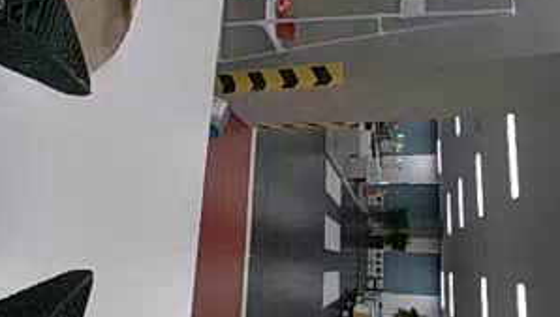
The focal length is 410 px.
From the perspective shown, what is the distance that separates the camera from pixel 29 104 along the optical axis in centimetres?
29.6

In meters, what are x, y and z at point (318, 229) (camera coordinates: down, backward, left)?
(1.081, -6.173, -0.568)

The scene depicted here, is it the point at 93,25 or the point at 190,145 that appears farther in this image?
the point at 190,145

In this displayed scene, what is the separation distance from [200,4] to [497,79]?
2095 mm

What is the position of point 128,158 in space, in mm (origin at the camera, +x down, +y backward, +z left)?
(0, -411, 157)

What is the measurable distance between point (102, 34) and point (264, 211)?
10.538 ft

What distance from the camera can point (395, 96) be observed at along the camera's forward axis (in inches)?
98.91

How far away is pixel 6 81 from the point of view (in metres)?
0.278

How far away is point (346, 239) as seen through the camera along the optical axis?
9.626 metres

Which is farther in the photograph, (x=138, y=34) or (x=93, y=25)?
(x=138, y=34)

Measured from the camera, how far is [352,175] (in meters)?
8.565

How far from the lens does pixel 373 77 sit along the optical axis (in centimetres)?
227.6

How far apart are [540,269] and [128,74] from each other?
568.4 cm

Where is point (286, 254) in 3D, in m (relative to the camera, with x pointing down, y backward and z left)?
(1.013, -4.280, -0.063)

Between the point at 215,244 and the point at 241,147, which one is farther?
the point at 241,147

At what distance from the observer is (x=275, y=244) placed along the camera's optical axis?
3859mm

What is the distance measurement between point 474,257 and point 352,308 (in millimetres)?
2780

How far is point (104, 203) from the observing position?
37.1cm

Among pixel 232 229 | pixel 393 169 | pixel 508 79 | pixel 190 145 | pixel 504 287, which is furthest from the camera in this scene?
pixel 393 169

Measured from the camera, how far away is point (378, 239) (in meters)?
13.052

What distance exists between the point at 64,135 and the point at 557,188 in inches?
203.68

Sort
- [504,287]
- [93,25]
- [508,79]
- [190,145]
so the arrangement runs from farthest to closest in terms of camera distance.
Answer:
[504,287], [508,79], [190,145], [93,25]

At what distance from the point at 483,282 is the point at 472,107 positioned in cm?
615.9
